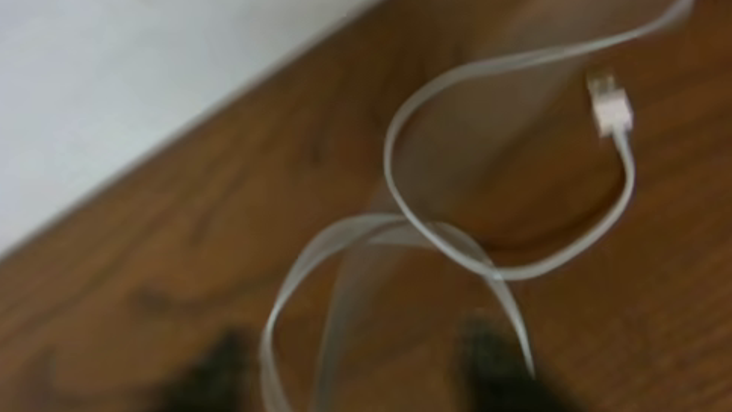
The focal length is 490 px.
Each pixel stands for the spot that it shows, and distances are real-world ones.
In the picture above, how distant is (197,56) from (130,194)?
94 millimetres

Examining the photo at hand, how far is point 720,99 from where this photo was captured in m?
0.222

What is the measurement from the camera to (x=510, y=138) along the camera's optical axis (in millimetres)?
237

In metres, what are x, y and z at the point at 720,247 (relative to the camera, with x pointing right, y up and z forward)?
(0.146, -0.017, 0.209)

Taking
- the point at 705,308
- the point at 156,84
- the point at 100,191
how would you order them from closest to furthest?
1. the point at 705,308
2. the point at 156,84
3. the point at 100,191

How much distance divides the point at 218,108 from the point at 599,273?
208 millimetres

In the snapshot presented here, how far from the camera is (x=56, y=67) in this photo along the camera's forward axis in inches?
7.68

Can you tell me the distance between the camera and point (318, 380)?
0.751ft

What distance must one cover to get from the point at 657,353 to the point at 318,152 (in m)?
0.175

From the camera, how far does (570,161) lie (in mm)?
229

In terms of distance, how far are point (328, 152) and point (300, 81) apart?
1.83 inches

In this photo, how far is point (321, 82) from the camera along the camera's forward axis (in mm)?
265

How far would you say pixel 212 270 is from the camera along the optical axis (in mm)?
253

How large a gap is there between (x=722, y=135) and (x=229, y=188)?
0.234 meters

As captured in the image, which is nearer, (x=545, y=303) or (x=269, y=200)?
(x=545, y=303)

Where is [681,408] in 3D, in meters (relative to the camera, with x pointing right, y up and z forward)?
(0.123, -0.079, 0.198)

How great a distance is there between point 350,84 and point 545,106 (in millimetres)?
99

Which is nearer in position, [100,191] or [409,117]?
[409,117]

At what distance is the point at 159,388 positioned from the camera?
24.3 cm

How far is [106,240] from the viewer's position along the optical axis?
0.270 m

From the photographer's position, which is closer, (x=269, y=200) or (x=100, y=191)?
(x=269, y=200)

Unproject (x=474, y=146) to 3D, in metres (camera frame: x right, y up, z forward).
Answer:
(0.052, 0.029, 0.240)

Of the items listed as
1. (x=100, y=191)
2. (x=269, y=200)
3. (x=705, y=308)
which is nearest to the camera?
(x=705, y=308)
